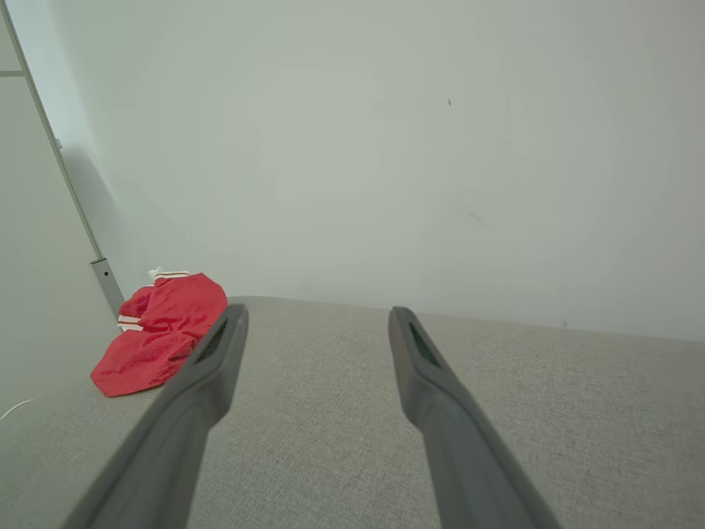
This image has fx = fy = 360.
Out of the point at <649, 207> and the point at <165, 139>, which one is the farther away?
the point at <165, 139>
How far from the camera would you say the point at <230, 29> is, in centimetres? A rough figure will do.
61 cm
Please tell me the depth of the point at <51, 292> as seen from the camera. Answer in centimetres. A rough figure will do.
86 cm
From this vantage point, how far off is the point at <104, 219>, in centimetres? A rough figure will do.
104 cm
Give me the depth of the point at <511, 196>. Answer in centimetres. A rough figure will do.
52 cm
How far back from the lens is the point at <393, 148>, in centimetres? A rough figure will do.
57 cm
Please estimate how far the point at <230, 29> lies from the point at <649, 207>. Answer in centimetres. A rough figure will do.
69 cm
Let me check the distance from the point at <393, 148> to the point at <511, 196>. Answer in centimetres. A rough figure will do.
19 cm
